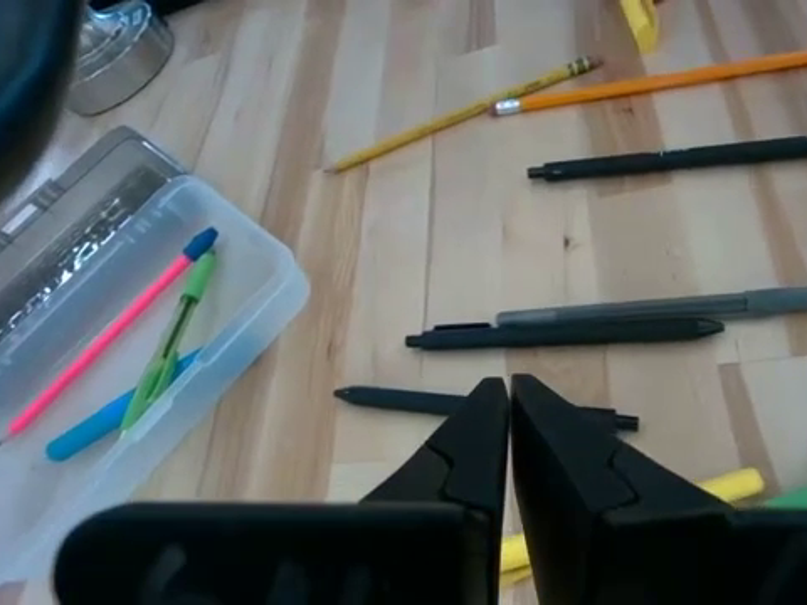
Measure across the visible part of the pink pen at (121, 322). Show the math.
True span ≈ 18.3 cm
Edge pixels: (0, 444), (214, 230)
Apparent span = √((214 - 0)² + (444 - 230)²) = 303 px
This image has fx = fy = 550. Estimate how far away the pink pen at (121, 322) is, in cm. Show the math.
Depth = focal length · true span / apparent span = 550 · 18.3 / 303 = 33.2 cm
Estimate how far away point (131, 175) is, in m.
0.429
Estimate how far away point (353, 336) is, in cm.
29.3
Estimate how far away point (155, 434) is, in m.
0.273
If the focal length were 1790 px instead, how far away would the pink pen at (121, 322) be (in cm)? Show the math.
Depth = focal length · true span / apparent span = 1790 · 18.3 / 303 = 108.1 cm
